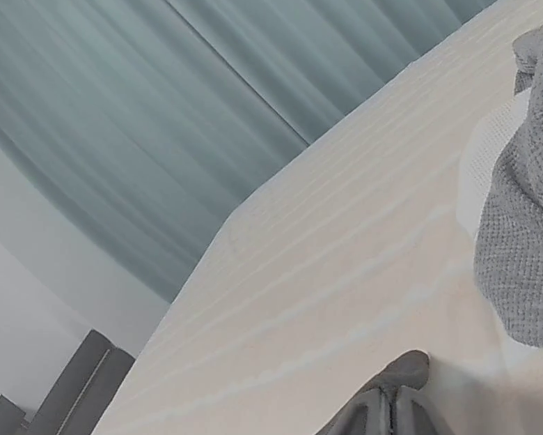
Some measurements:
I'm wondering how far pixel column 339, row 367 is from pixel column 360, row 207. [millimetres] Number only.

232

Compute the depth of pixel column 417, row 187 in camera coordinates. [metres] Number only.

0.353

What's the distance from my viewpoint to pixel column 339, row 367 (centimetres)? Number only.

25.4

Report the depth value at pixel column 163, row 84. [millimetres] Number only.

1622

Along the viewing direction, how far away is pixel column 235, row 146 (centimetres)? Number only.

167.1

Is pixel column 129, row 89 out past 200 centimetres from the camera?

no

